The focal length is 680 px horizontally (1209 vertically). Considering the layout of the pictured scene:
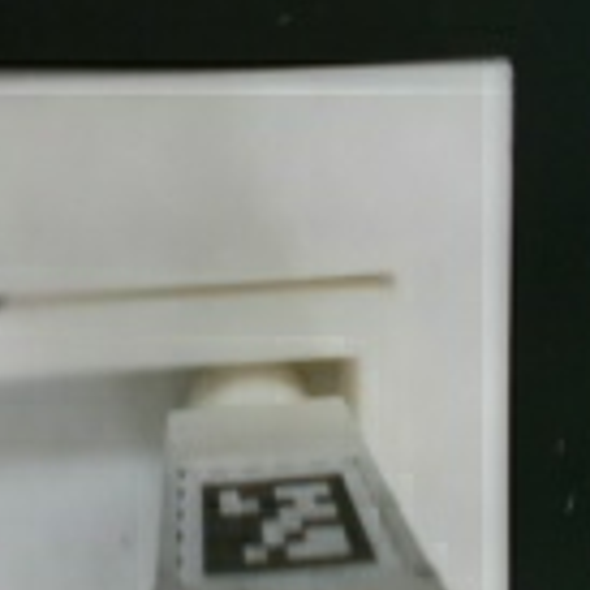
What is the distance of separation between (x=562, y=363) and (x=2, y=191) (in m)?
0.12

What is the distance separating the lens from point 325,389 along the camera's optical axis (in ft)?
0.42

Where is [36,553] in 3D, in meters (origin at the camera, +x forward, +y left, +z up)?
(0.147, 0.057, -0.032)

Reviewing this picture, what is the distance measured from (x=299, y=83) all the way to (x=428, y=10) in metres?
0.04

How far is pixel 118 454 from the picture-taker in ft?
0.48

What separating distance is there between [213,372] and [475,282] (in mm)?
50

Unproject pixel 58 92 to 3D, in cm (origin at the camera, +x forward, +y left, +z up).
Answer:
(11.5, 4.1, 2.0)

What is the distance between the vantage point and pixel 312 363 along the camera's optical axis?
12.8cm

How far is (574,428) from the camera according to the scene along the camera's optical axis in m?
0.16

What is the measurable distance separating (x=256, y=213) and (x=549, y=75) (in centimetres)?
7.4

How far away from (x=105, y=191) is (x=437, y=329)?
6.1 cm

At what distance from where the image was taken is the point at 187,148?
0.388 ft

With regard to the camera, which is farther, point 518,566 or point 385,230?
point 518,566

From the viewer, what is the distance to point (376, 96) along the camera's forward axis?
0.12 meters

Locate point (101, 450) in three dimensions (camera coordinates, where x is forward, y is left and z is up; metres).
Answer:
(0.147, 0.043, -0.019)

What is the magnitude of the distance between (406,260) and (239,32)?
0.05m

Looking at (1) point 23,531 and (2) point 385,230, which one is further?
(1) point 23,531

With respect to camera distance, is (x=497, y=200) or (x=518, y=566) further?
(x=518, y=566)

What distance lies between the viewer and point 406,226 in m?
0.12

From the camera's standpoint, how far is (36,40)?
0.465ft

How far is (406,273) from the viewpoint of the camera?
0.12m
